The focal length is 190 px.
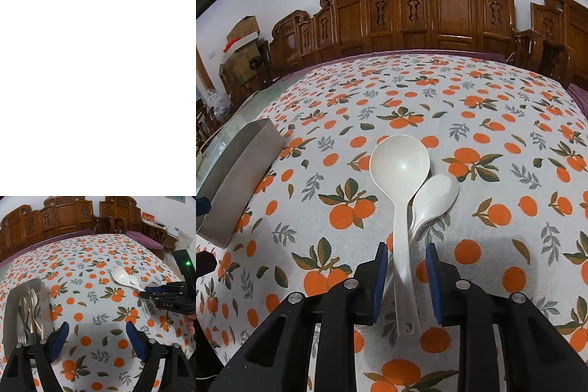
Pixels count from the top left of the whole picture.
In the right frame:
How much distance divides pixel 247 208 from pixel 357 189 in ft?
0.58

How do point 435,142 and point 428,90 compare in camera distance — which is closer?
point 435,142

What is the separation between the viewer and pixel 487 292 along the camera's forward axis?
0.11 metres

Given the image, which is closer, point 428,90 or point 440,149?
point 440,149

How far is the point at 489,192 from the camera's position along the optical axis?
0.15 metres

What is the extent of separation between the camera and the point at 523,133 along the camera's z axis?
0.19 metres

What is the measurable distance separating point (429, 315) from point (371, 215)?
0.313 ft

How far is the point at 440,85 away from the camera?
28.2 centimetres

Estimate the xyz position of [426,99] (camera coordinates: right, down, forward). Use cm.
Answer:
(5.2, -14.9, 25.6)

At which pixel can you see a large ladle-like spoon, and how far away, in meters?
[398, 168], 0.170 meters

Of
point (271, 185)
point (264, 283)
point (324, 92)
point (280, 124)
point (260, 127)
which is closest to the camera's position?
point (264, 283)

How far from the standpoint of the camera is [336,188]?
7.41 inches

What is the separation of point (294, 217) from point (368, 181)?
90mm

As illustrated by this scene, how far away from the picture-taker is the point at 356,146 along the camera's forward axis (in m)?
0.22

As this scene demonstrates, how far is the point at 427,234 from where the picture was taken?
0.14 metres

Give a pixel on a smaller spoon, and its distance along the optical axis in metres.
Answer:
[436, 194], 0.149 metres

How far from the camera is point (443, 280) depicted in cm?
7.9

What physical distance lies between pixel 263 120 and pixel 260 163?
0.09 meters

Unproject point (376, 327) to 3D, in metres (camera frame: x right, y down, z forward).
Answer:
(-0.013, 0.095, 0.110)
